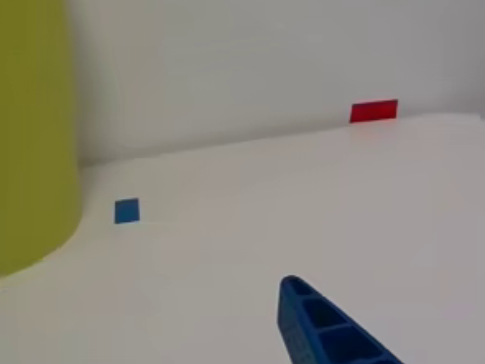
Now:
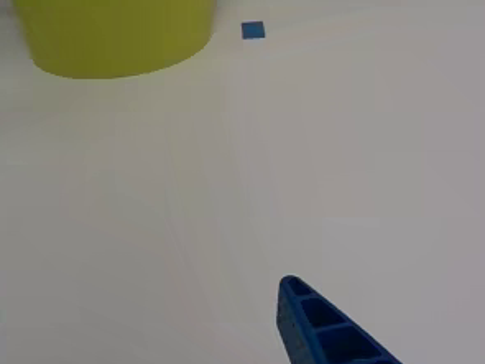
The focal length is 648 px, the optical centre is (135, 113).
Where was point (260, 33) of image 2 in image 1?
[134, 215]
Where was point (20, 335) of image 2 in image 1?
out of view
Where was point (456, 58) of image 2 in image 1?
[343, 238]
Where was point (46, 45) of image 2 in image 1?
out of view
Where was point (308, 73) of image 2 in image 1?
[186, 266]
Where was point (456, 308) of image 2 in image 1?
out of view
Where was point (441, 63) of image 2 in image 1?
[328, 245]
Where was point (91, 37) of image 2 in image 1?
out of view
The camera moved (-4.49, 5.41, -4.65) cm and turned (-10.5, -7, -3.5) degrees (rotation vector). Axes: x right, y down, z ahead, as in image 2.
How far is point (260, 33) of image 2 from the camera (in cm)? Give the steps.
Match in image 1: (134, 215)
Lens distortion: small
With the camera's turn undone = (134, 215) rotated by (10.5, 7, 3.5) degrees = (211, 98)
Disparity in y = 98 - 33 = 65 px
Pixels from centre = 98 - 113 = -15 px
Depth = (focal length * move down - pixels from centre * move ahead) / disparity = (648 * 5.41 - (-15) * (-4.65)) / 65 = (3505.68 - 69.75) / 65 = 3435.93 / 65 = 52.9 cm
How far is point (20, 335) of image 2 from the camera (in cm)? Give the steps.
Match in image 1: out of view, so can't triangulate
Depth ~ 27.6 cm
